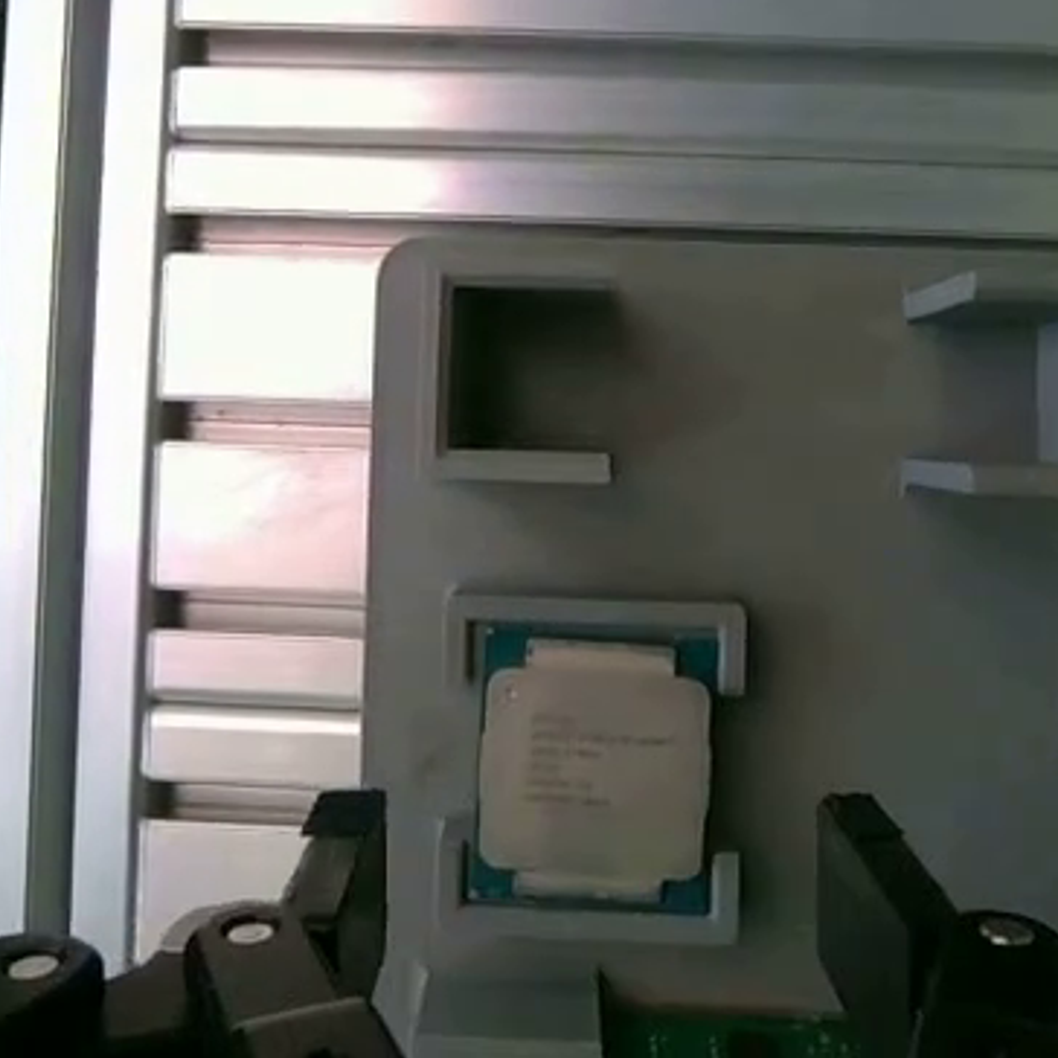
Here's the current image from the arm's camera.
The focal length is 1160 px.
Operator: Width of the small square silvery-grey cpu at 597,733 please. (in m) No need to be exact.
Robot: 0.04 m
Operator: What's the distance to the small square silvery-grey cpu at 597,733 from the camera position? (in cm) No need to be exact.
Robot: 22 cm
